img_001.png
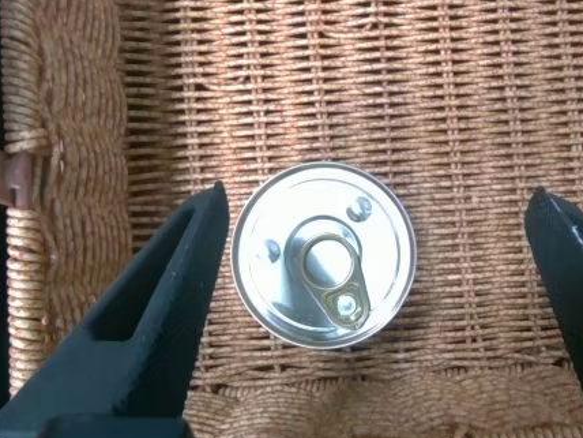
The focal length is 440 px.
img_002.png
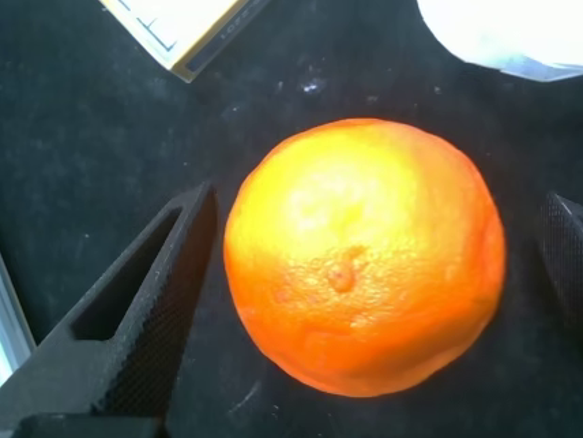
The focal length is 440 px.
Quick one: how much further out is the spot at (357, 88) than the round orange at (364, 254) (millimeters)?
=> 67 millimetres
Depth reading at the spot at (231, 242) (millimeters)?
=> 105 millimetres
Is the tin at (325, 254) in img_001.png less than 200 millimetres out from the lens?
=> yes
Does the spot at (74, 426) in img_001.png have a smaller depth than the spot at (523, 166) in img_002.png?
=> yes
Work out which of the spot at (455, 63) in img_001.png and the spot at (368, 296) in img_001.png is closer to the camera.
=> the spot at (368, 296) in img_001.png
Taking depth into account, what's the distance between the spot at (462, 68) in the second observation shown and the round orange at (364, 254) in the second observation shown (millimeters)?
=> 95 millimetres
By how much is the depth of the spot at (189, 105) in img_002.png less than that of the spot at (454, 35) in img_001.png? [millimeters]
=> 32 millimetres
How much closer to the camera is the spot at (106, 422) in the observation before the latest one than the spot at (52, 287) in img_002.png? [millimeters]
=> 107 millimetres
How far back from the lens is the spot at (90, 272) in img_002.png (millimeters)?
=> 173 millimetres
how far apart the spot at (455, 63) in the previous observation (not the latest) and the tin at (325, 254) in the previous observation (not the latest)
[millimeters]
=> 114 millimetres
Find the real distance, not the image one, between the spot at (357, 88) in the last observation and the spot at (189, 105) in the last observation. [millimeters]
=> 60 millimetres
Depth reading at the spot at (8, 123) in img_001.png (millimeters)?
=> 145 millimetres
